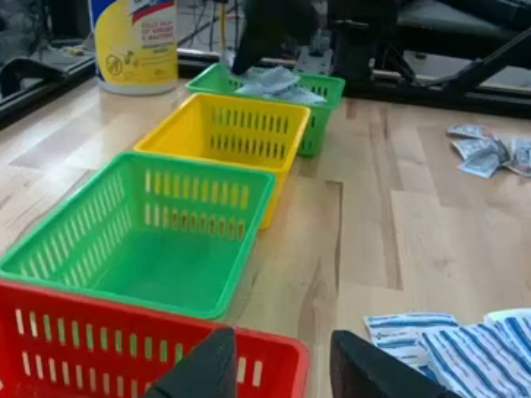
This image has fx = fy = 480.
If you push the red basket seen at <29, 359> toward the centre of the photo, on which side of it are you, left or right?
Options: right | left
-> left
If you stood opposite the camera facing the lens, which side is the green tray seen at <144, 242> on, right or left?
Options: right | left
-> right
